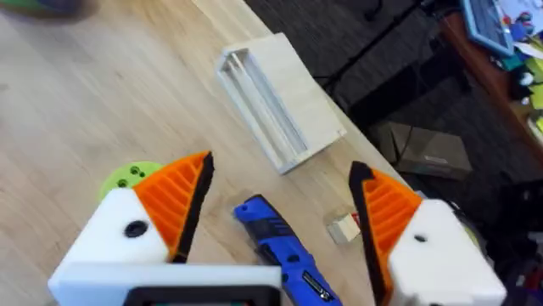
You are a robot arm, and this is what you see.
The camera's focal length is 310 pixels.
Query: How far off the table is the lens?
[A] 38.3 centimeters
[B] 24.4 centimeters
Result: [A]
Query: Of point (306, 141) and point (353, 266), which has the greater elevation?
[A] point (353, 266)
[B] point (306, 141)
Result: [B]
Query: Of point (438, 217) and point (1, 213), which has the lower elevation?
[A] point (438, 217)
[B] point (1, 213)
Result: [B]
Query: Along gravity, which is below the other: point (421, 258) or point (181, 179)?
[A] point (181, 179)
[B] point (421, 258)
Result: [A]
